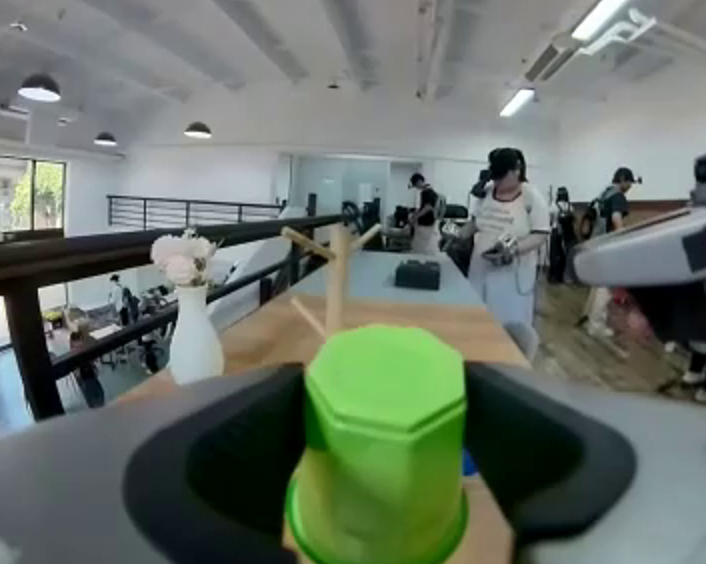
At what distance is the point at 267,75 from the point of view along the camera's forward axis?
5.027 meters

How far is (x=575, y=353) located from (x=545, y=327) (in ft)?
2.071

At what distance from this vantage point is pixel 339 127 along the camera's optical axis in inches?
212.31

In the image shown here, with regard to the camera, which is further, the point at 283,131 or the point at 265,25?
the point at 283,131

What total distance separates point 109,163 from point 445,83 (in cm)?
808.6

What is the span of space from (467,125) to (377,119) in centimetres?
178.6

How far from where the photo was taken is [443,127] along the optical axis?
506.9 centimetres

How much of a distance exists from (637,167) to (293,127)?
596.1cm

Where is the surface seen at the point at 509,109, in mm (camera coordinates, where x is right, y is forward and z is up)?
(2434, 3777, 2620)

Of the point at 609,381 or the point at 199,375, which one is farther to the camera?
the point at 609,381

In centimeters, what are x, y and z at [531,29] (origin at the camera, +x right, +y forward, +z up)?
(213.7, 241.1, 295.6)

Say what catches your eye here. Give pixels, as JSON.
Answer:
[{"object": "green cup", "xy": [381, 449]}]

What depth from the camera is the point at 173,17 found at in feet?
9.816

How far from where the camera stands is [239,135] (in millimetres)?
5684

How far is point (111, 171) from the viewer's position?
242.65 inches

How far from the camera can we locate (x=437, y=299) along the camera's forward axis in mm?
1227

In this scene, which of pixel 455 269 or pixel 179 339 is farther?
pixel 455 269

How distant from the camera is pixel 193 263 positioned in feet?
1.594
